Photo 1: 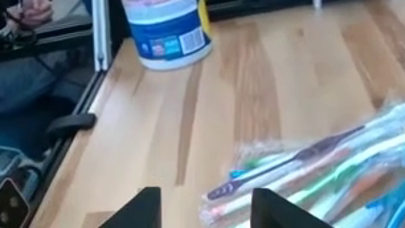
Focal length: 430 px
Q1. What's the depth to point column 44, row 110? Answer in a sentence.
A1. Along the camera's viewing axis, point column 44, row 110 is 126.5cm out.

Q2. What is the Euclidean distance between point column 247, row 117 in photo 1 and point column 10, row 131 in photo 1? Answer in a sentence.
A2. A string stretched from point column 247, row 117 in photo 1 to point column 10, row 131 in photo 1 would measure 100.7cm.

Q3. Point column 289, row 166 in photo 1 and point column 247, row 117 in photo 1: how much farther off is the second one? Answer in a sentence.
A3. Seen from the camera, point column 247, row 117 in photo 1 lies further off than point column 289, row 166 in photo 1 by about 11.8cm.

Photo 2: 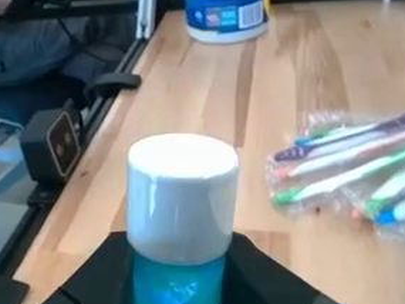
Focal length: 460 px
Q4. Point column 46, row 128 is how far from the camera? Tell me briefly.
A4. Point column 46, row 128 appears at a camera distance of 35.5cm.

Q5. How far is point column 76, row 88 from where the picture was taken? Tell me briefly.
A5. From the lens, point column 76, row 88 is about 131.0cm away.

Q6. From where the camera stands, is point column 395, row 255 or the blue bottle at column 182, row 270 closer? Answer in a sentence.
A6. Of point column 395, row 255 and the blue bottle at column 182, row 270, the lower depth value goes to the blue bottle at column 182, row 270.

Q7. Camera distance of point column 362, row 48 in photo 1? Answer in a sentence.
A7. The camera is separated from point column 362, row 48 in photo 1 by 53.1cm.

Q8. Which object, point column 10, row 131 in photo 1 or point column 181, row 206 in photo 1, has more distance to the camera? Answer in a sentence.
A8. Between point column 10, row 131 in photo 1 and point column 181, row 206 in photo 1, the greater distance from the camera belongs to point column 10, row 131 in photo 1.

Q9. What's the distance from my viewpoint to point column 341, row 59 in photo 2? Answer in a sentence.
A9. The picture puts point column 341, row 59 in photo 2 at a depth of 54.4cm.

